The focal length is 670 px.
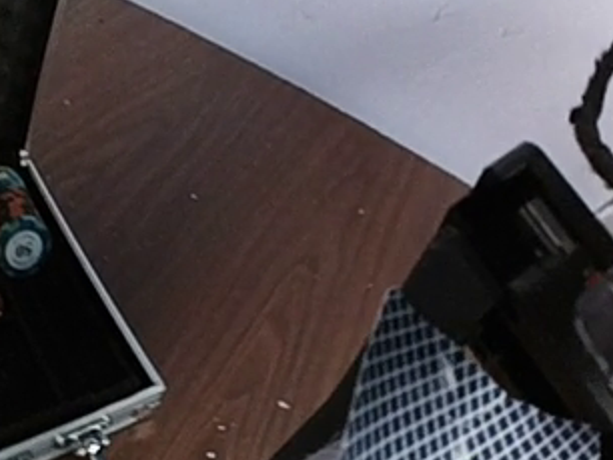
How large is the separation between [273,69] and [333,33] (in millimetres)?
92

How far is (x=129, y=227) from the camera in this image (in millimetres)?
493

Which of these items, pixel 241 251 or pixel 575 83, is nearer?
pixel 241 251

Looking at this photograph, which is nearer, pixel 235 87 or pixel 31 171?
pixel 31 171

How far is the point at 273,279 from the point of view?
1.688ft

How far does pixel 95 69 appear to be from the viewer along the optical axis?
2.034 feet

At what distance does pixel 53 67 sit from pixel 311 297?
331mm

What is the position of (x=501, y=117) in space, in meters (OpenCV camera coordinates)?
(0.217, -0.130, 0.731)

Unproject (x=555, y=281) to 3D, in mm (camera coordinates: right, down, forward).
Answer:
(54, 10, 138)

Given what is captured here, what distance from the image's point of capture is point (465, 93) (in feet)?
2.408

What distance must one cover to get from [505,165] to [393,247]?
0.455m

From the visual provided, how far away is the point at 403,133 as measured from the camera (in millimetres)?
786

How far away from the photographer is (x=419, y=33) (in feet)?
2.357

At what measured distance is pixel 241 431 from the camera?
40.7cm

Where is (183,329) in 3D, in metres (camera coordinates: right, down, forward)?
(-0.083, 0.066, 0.446)

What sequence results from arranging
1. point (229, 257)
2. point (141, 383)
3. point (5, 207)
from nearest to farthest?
point (141, 383) < point (5, 207) < point (229, 257)

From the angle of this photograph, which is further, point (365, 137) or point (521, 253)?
point (365, 137)

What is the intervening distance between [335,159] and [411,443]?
571mm

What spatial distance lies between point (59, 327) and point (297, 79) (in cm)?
49.6

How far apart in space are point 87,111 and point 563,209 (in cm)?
50.5

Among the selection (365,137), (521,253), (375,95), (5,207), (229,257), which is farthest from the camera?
(375,95)

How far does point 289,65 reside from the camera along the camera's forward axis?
2.606ft

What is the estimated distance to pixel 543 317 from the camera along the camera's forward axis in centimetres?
13.6
